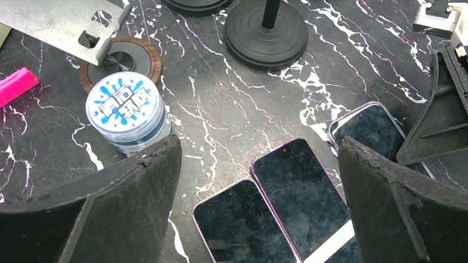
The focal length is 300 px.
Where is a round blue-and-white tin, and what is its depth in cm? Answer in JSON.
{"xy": [126, 110], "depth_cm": 27.0}
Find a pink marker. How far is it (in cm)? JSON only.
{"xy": [21, 82], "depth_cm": 32.4}
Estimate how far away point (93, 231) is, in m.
0.07
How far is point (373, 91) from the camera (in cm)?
39.1
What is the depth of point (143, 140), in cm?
28.4
